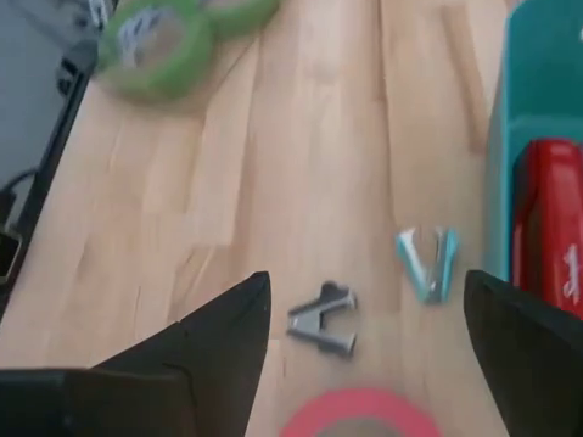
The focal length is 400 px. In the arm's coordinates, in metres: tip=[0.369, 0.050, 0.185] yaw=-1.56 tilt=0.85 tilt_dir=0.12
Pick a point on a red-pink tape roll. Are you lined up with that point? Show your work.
Red-pink tape roll: pixel (349, 404)
Spot straight below the gripper: (382, 372)
Offset right in the image ~ -0.021 m
Offset up in the image ~ -0.022 m
Image right, in the arm's axes = (cos(yaw), sin(yaw)) = (cos(-1.56), sin(-1.56)) = (0.011, -1.000)
Image up, in the arm's axes = (-sin(yaw), cos(yaw)) = (1.000, 0.011)
Move = offset right * image right + offset up * image up = -0.021 * (0.011, -1.000) + (-0.022) * (1.000, 0.011) = (-0.022, 0.021) m
Target = tip + move = (0.369, 0.050) + (-0.022, 0.021) = (0.347, 0.071) m
Distance to move = sqrt((-0.022)**2 + 0.021**2) = 0.030 m
Lined up (within 0.02 m)? 0.030 >= 0.02, so no
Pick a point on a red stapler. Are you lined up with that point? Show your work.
Red stapler: pixel (554, 258)
Spot straight below the gripper: (382, 372)
Offset right in the image ~ 0.111 m
Offset up in the image ~ 0.059 m
Image right, in the arm's axes = (cos(yaw), sin(yaw)) = (cos(-1.56), sin(-1.56)) = (0.011, -1.000)
Image up, in the arm's axes = (-sin(yaw), cos(yaw)) = (1.000, 0.011)
Move = offset right * image right + offset up * image up = 0.111 * (0.011, -1.000) + 0.059 * (1.000, 0.011) = (0.060, -0.110) m
Target = tip + move = (0.369, 0.050) + (0.060, -0.110) = (0.429, -0.060) m
Distance to move = sqrt(0.060**2 + (-0.110)**2) = 0.125 m
Lined up (within 0.02 m)? 0.125 >= 0.02, so no
